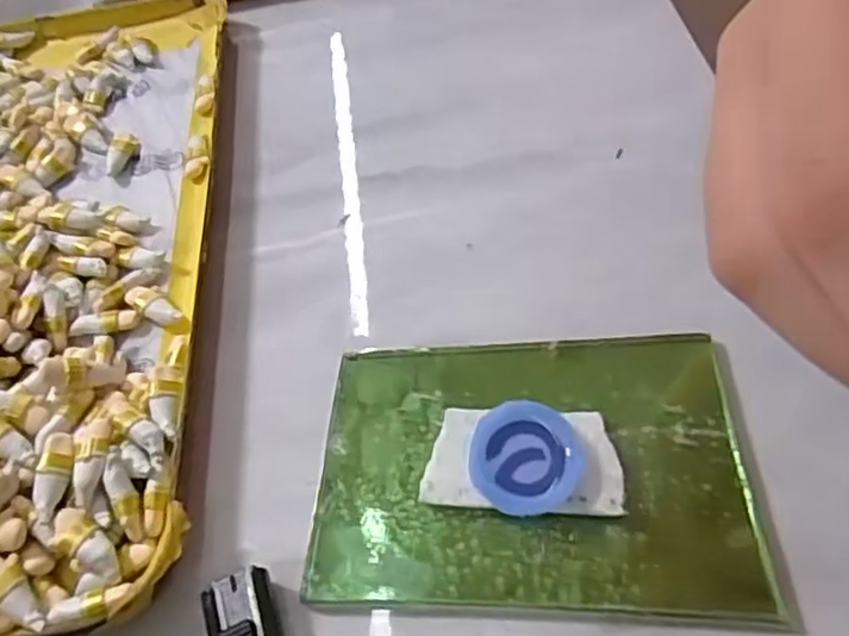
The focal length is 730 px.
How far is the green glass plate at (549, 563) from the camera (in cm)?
18.4
